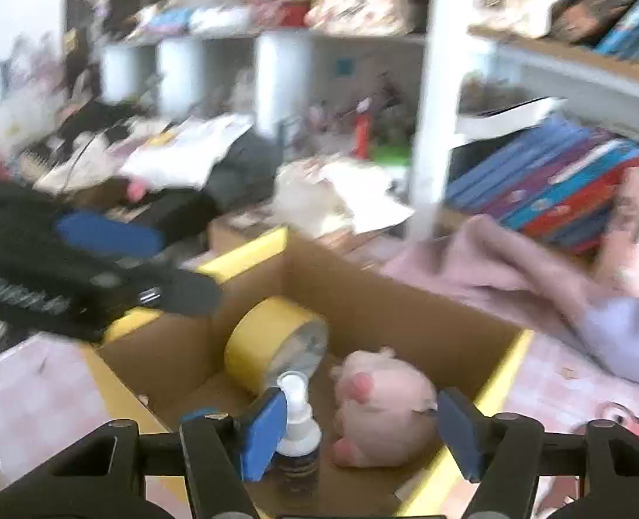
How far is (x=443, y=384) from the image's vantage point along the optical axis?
0.34 m

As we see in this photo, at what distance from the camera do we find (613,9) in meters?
0.40

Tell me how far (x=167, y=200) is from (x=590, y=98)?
0.73 m

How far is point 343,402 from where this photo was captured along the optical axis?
0.32 m

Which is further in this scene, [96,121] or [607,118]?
[96,121]

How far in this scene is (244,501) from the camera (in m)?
0.06

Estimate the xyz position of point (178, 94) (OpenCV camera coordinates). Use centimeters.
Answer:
(-39.3, -45.5, 110.1)

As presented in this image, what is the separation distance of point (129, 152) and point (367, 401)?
2.307ft

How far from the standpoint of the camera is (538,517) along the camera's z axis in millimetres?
258

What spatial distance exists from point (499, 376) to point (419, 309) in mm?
101

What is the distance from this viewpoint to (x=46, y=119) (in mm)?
2068

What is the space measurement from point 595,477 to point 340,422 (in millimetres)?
275

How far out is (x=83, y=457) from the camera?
69mm

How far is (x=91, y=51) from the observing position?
178.7cm

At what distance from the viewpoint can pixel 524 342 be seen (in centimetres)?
27.1

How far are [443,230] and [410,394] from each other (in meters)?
0.39

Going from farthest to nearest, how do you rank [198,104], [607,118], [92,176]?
1. [198,104]
2. [92,176]
3. [607,118]

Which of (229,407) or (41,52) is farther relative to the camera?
(41,52)

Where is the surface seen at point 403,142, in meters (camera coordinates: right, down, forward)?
(0.150, -0.216, 0.772)

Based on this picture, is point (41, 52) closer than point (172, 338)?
No

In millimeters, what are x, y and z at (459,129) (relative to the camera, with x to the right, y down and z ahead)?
(192, -185, 570)

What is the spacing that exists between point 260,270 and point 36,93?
7.945 feet

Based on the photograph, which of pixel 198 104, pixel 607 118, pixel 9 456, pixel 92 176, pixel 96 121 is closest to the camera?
pixel 9 456
